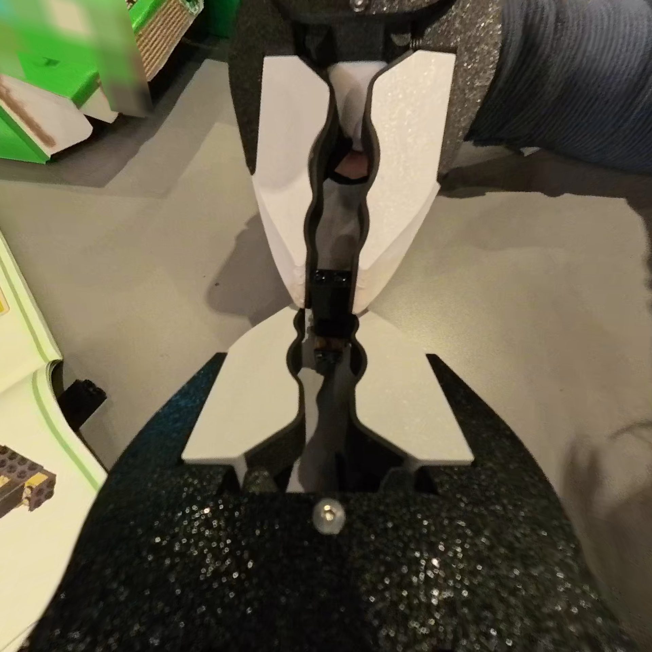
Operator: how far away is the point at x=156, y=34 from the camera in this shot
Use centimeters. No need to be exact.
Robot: 22 cm
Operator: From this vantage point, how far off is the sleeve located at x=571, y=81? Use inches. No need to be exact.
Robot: 6 in
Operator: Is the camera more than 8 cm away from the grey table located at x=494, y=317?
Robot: yes
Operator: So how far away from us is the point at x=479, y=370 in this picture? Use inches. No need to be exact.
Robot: 6 in
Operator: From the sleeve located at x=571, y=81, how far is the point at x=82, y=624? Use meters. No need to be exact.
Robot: 0.29 m
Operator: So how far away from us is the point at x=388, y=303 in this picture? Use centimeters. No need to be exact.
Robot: 17 cm
